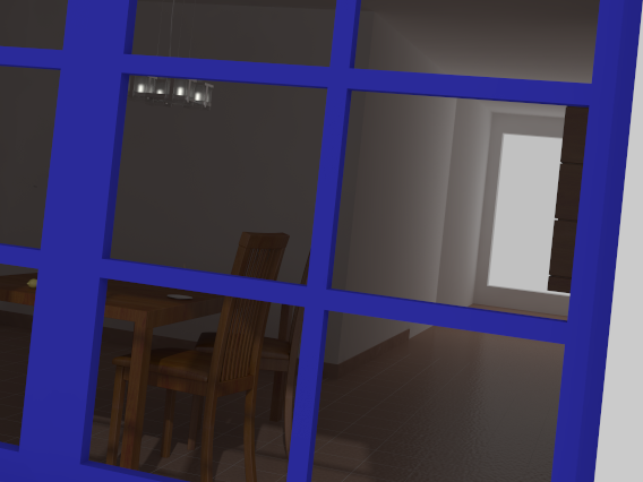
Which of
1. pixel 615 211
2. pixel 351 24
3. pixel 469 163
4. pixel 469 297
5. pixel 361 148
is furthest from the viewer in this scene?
pixel 469 297

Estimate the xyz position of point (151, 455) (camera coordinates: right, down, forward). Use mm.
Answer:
(-761, 953, 4518)

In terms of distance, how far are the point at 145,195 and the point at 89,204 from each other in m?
5.67

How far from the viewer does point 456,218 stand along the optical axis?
36.6 ft

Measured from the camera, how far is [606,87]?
141 centimetres

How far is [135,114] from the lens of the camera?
7.24 meters

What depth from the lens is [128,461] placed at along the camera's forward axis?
3.76 metres

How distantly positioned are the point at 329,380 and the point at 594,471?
5.38 metres

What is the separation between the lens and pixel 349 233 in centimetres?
680

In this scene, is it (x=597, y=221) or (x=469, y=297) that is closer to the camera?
(x=597, y=221)

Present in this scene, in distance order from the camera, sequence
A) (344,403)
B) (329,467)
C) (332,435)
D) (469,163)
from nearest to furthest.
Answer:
(329,467) → (332,435) → (344,403) → (469,163)

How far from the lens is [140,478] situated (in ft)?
5.31

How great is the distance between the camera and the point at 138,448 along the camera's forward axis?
12.5 feet

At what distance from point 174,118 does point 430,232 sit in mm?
3387

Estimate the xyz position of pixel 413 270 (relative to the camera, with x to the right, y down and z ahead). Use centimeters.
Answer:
(82, 26, 908)

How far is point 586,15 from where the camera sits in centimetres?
616

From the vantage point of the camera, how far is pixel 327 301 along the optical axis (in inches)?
60.1

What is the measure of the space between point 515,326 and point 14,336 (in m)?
6.17

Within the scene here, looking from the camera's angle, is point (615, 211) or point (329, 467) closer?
point (615, 211)

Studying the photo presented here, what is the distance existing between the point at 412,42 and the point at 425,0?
5.61 feet

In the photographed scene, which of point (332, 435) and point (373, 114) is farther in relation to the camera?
point (373, 114)

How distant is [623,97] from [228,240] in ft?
18.9

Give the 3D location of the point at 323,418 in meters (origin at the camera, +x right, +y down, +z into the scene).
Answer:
(0.01, 0.98, 5.64)
